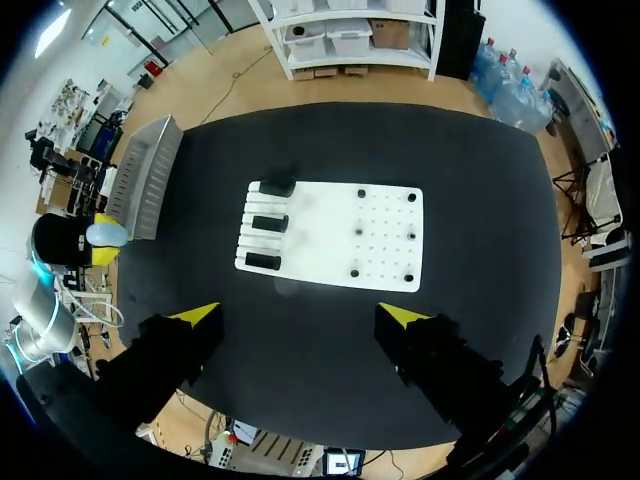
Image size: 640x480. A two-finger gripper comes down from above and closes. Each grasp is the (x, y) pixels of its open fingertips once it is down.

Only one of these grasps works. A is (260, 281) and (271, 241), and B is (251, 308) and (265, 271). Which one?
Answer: A

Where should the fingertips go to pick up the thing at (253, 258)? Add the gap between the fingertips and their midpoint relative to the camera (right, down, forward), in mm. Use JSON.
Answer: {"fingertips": [[267, 274], [270, 249]], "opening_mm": 42, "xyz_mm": [-61, 45, 331]}

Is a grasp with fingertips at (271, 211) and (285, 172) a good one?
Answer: Yes

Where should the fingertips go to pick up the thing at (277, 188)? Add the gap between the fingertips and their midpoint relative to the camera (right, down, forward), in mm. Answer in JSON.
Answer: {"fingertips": [[277, 204], [281, 178]], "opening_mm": 47, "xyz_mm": [-46, -71, 346]}

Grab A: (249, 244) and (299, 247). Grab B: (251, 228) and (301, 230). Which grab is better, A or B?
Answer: B

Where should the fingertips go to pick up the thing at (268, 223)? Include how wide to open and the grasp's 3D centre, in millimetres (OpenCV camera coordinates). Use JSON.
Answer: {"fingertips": [[273, 238], [277, 213]], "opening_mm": 41, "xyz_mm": [-51, -12, 339]}

